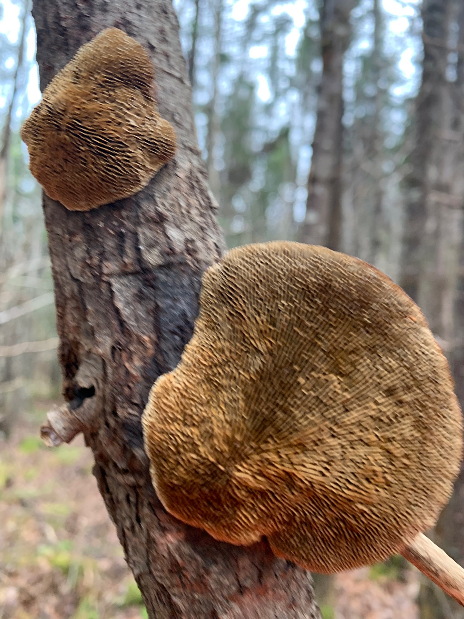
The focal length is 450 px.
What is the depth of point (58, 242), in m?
0.16
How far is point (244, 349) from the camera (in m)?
0.13
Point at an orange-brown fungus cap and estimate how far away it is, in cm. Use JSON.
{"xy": [99, 125], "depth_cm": 14.5}
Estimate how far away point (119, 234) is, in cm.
14.9
